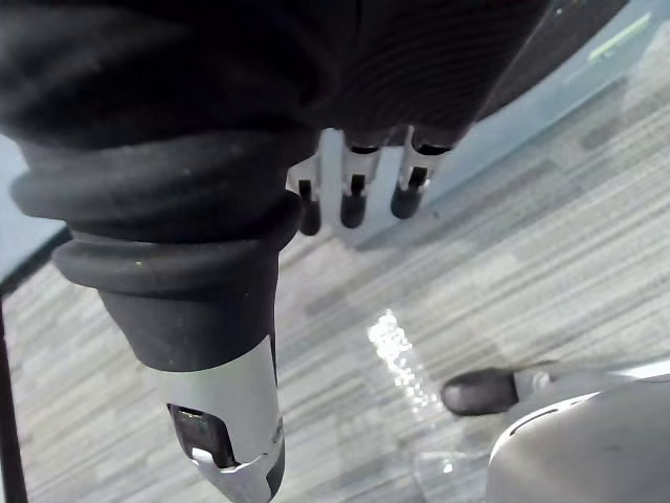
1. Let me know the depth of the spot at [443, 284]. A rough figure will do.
556 millimeters.
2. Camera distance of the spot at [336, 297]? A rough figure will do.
626 millimeters.
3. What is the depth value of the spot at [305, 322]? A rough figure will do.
639 millimeters.
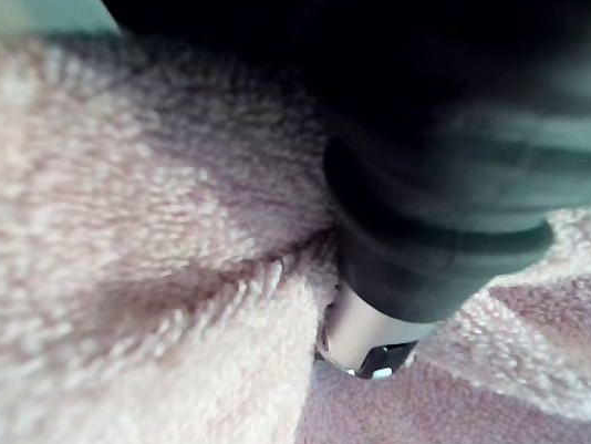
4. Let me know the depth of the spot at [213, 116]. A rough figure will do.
95 millimeters.
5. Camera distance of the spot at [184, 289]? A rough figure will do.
85 millimeters.
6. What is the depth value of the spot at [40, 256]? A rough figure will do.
77 millimeters.
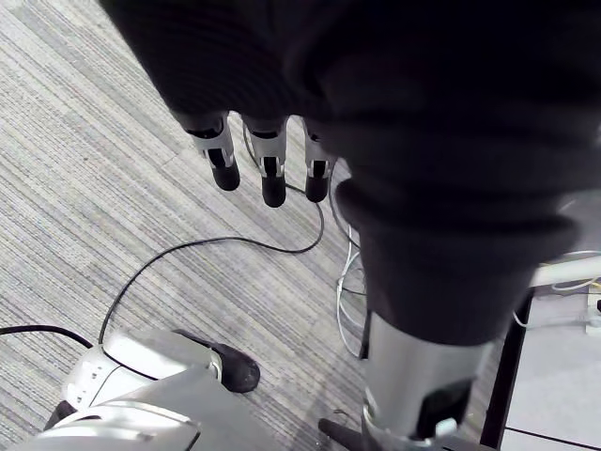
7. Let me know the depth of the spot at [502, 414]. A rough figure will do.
730 millimeters.
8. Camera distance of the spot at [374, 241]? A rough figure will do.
66 millimeters.
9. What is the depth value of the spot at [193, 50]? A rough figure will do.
61 millimeters.
